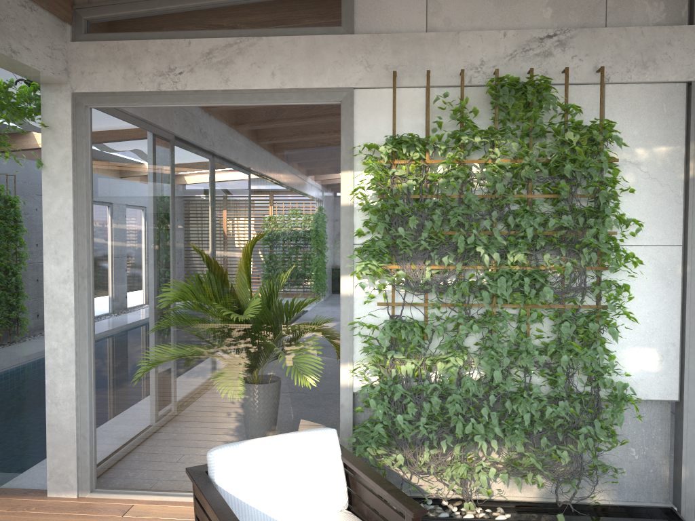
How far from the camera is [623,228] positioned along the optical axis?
363 cm

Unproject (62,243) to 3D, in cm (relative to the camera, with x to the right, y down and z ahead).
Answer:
(-185, -11, 391)

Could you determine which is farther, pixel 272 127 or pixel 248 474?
pixel 272 127

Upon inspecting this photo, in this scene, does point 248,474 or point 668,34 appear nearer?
point 248,474

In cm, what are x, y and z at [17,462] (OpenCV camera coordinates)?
(-265, 162, 484)

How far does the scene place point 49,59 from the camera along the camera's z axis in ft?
12.0

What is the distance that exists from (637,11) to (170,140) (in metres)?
2.96

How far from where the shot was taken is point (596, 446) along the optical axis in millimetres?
3568

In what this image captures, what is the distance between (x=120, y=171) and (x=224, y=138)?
72cm

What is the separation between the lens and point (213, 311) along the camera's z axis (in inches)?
154

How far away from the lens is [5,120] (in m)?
3.70

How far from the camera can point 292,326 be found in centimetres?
386

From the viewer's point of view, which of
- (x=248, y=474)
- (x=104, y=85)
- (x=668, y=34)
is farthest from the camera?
(x=104, y=85)

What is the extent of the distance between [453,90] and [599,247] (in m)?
1.28

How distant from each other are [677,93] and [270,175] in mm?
2500

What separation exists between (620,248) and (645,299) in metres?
0.39

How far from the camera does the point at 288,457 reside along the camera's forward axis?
2868 millimetres

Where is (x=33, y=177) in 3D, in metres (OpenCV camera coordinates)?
(-5.49, -1.45, 10.53)

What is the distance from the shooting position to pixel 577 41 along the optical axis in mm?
3578

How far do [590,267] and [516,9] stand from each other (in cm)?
161

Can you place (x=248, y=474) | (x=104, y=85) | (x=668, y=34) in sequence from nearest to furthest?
(x=248, y=474) → (x=668, y=34) → (x=104, y=85)

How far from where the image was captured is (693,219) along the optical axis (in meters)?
3.57
